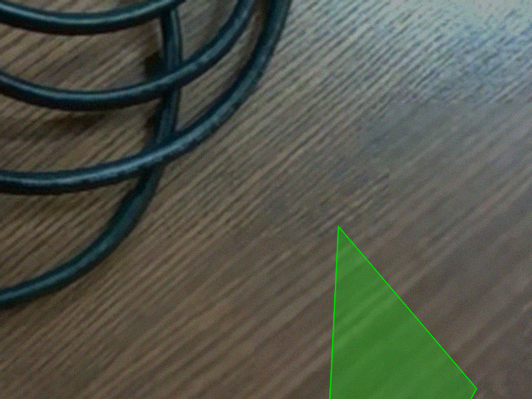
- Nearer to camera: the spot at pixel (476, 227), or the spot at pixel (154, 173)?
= spot at pixel (154, 173)
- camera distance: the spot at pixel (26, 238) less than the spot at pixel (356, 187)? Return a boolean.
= True
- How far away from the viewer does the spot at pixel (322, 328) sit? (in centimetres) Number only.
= 20.2
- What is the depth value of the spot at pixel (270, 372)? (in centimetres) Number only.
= 19.7
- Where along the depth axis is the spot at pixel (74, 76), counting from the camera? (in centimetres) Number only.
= 17.9
